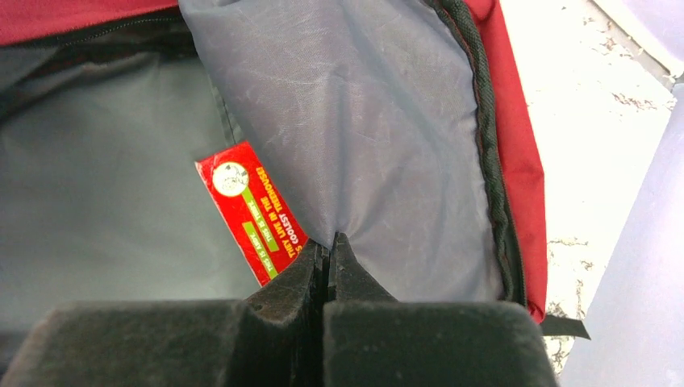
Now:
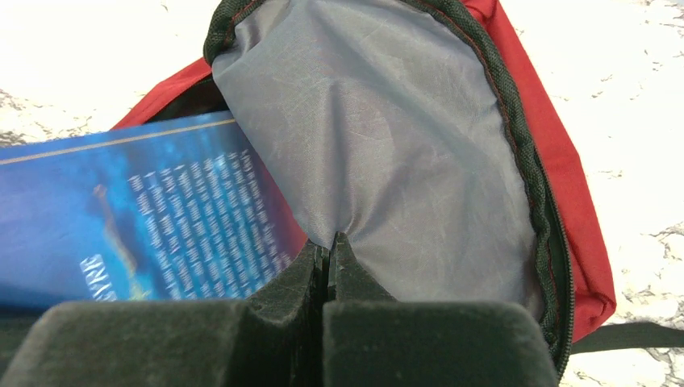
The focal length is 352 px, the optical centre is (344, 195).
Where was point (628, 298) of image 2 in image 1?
hidden
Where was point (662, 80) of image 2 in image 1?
[580, 102]
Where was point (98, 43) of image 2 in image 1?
out of view
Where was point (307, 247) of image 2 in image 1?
on the gripper
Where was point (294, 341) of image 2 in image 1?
on the gripper
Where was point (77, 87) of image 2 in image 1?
out of view
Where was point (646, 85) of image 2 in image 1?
[568, 104]
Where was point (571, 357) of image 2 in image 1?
hidden
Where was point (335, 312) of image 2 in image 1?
on the gripper
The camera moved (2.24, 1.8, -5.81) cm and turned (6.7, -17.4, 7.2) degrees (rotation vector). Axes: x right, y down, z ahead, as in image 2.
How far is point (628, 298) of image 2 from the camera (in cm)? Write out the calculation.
Match in image 1: hidden, so can't triangulate
Depth ≈ 35.9 cm
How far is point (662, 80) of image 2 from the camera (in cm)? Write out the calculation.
Match in image 1: (580, 102)
Lens distortion: small
Without the rotation = (580, 102) rotated by (-6.7, 17.4, -7.2) degrees = (751, 79)
Parallax in x = 751 - 662 = 89 px
Pixels from centre = 751 - 344 = 407 px
Depth = (focal length × move right - pixels from centre × move ahead) / parallax = (352 × 2.24 - 407 × (-5.81)) / 89 = (788.48 - (-2364.67)) / 89 = 3153.15 / 89 = 35.4 cm
